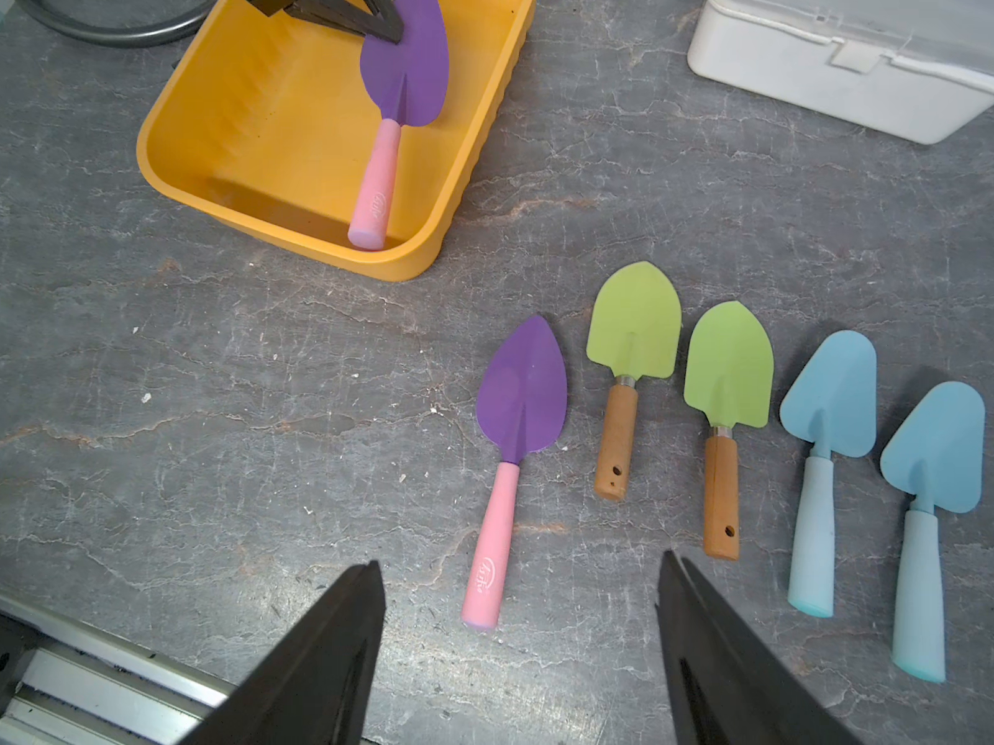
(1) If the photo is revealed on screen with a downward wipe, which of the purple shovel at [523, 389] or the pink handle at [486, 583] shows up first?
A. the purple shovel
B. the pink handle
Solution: A. the purple shovel
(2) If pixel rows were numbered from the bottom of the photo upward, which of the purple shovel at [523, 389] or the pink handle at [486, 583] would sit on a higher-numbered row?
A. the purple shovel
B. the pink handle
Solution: A. the purple shovel
